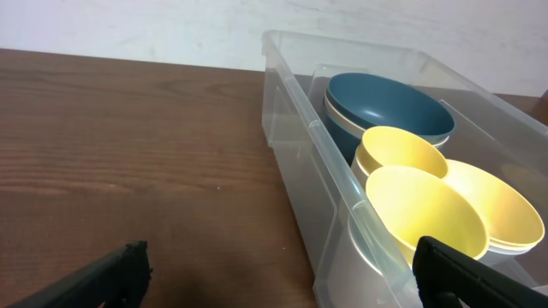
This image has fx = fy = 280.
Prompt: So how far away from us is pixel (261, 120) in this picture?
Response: 45.9 cm

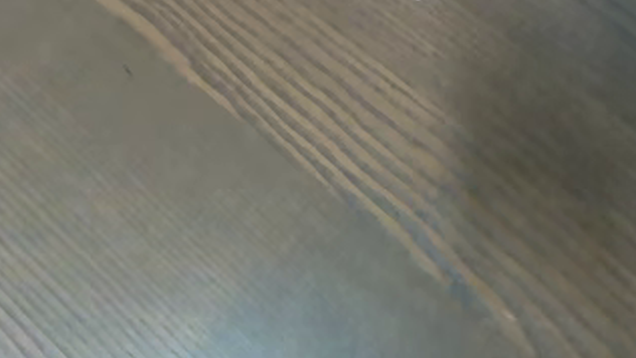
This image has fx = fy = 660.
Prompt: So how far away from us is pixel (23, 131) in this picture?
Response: 40.2 cm

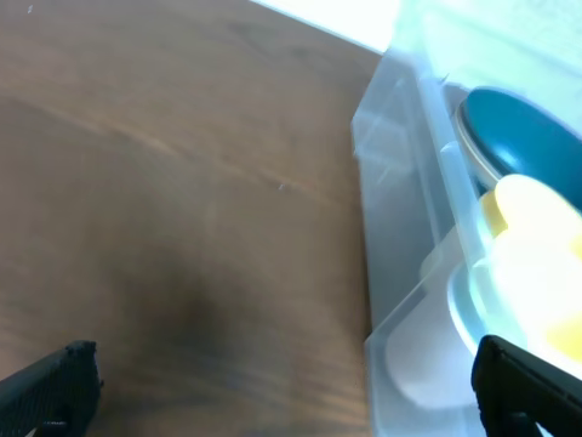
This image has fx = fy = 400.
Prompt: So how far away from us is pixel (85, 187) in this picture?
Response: 27.7 cm

